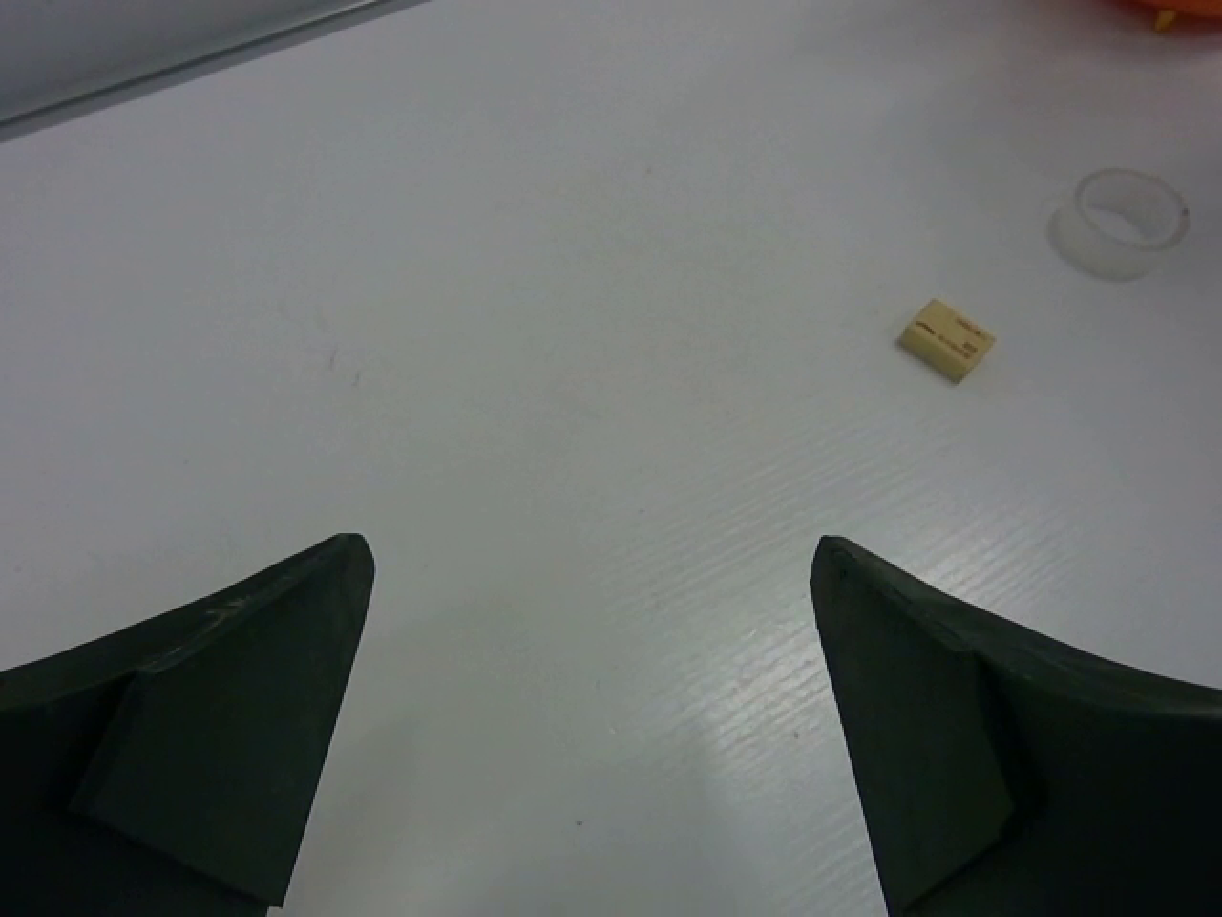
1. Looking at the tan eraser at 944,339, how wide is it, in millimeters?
31 millimeters
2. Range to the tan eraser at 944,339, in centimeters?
31.2 centimeters
